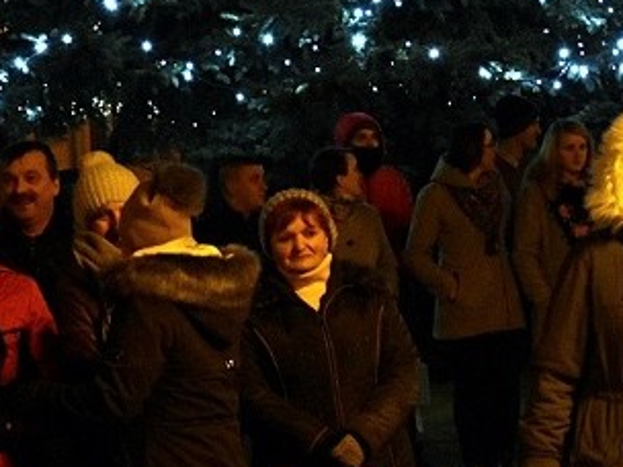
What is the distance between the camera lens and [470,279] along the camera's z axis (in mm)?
15129

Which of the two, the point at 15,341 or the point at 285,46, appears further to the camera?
the point at 285,46

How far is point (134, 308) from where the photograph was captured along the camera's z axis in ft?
28.4

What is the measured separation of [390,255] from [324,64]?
877cm

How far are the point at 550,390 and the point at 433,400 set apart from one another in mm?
14808

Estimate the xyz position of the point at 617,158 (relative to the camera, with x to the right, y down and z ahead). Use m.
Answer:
(0.91, -0.22, 8.13)

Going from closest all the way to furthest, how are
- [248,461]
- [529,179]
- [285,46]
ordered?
[248,461] < [529,179] < [285,46]

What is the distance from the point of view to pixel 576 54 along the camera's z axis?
23.4m

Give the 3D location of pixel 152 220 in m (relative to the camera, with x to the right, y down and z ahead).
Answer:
(-0.51, -0.04, 8.86)

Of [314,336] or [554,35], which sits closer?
[314,336]

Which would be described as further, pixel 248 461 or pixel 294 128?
pixel 294 128

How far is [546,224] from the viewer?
14600 mm

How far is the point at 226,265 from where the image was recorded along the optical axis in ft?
28.9

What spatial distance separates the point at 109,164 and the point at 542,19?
44.6 ft

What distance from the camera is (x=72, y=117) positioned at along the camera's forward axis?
79.8 ft

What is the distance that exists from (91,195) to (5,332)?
2.15 feet

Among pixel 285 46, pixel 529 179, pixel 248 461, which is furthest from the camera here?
pixel 285 46

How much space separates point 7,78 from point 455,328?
30.5 ft

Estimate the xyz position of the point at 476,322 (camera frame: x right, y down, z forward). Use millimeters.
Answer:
(918, 496, 15177)

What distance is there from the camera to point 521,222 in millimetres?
14638

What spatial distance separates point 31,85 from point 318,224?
14.8m

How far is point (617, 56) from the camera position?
926 inches

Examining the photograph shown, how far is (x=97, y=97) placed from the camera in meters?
23.9
